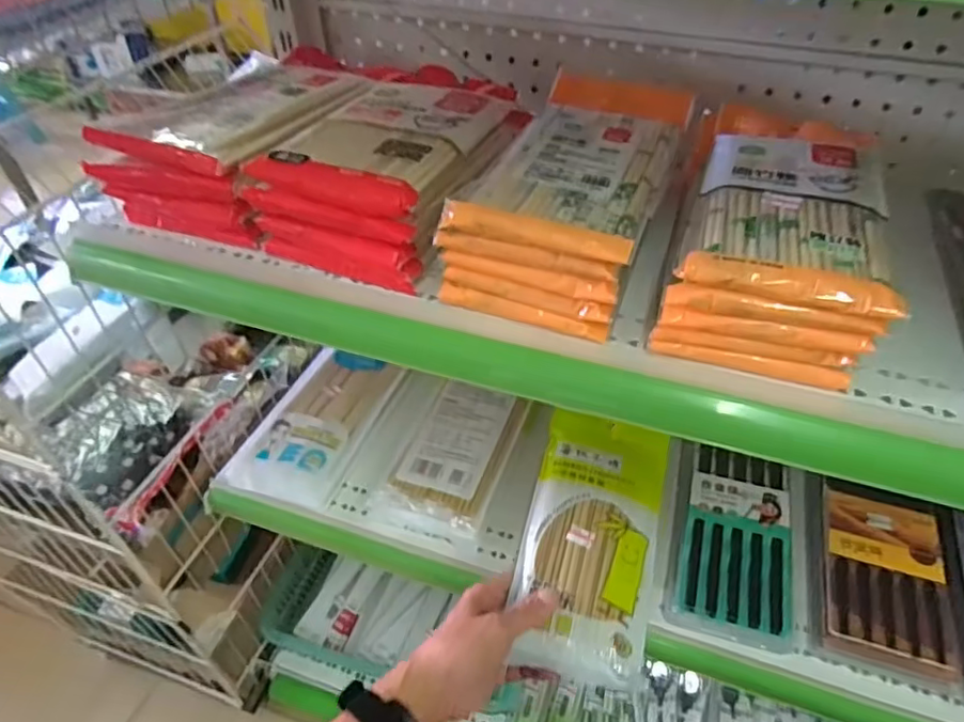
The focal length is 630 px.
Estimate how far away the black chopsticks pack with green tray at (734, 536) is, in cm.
65.3
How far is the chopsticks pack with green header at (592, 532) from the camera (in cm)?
58.4
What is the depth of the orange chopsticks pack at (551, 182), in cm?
44.5
